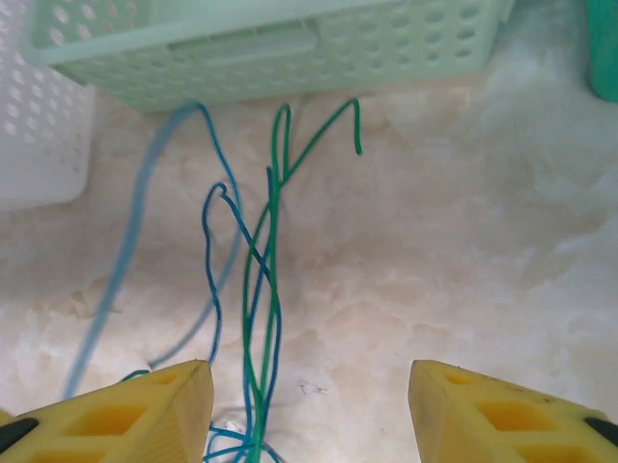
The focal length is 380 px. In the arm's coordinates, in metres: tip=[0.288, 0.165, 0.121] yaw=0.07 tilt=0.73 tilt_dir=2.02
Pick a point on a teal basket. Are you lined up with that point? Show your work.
Teal basket: pixel (600, 53)
Going straight down, the gripper lands at: (377, 346)
Offset right in the picture ≈ 0.110 m
Offset up in the picture ≈ 0.132 m
Picture right, in the arm's axes = (cos(yaw), sin(yaw)) = (cos(0.07), sin(0.07)) = (0.998, 0.070)
Picture up, in the arm's axes = (-sin(yaw), cos(yaw)) = (-0.070, 0.998)
Move = offset right × picture right + offset up × picture up = 0.110 × (0.998, 0.070) + 0.132 × (-0.070, 0.998) = (0.101, 0.139) m
New position = tip + move = (0.288, 0.165) + (0.101, 0.139) = (0.389, 0.304) m
Length of the move = √(0.101² + 0.139²) = 0.172 m
Lined up (within 0.02 m)? 0.172 ≥ 0.02, so no
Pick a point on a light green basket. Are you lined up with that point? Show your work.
Light green basket: pixel (157, 53)
Going straight down, the gripper lands at: (377, 346)
Offset right in the picture ≈ -0.101 m
Offset up in the picture ≈ 0.152 m
Picture right, in the arm's axes = (cos(yaw), sin(yaw)) = (cos(0.07), sin(0.07)) = (0.998, 0.070)
Picture up, in the arm's axes = (-sin(yaw), cos(yaw)) = (-0.070, 0.998)
Move = offset right × picture right + offset up × picture up = -0.101 × (0.998, 0.070) + 0.152 × (-0.070, 0.998) = (-0.111, 0.145) m
New position = tip + move = (0.288, 0.165) + (-0.111, 0.145) = (0.177, 0.310) m
Length of the move = √((-0.111)² + 0.145²) = 0.183 m
Lined up (within 0.02 m)? 0.183 ≥ 0.02, so no
